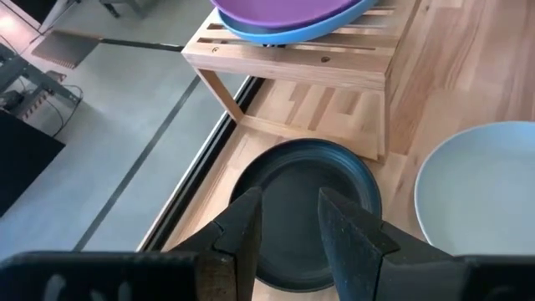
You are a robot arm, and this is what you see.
Q: Which of the off-white plate at (474, 189) and the purple plate at (270, 13) sits nearer to my fingertips?
A: The purple plate
Q: How far must I translate sideways so my jaws align with the black plate at (307, 164)?
A: Right by 42 mm
Q: How much reach is still needed along the approach axis to get level with the black plate at (307, 164)?
A: 259 mm
